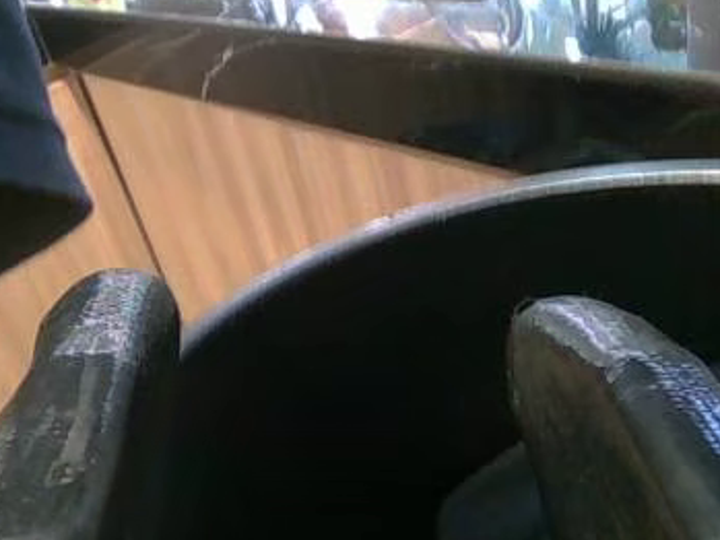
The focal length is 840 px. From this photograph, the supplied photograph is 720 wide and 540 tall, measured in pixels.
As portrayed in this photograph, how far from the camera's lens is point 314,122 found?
0.810 metres

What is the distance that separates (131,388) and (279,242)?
883 mm

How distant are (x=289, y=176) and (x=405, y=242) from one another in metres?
0.612

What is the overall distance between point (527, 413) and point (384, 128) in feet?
2.161

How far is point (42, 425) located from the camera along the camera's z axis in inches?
2.56

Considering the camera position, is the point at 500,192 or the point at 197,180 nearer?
the point at 500,192

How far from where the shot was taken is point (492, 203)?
0.906 ft

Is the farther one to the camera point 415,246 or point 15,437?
point 415,246

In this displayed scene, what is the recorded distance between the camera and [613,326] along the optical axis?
0.288 feet

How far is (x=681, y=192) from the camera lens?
264 millimetres

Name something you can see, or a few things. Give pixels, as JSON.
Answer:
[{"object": "dark counter", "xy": [430, 91]}]

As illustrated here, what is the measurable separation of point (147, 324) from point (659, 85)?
48.3cm

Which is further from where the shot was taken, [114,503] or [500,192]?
[500,192]

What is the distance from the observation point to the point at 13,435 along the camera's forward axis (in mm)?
65

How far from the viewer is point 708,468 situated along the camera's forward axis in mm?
67

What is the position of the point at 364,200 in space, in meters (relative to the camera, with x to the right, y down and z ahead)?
(0.003, -0.067, 0.817)

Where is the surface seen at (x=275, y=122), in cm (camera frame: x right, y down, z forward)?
(-8.7, -15.1, 85.4)

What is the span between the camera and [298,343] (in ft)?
0.919
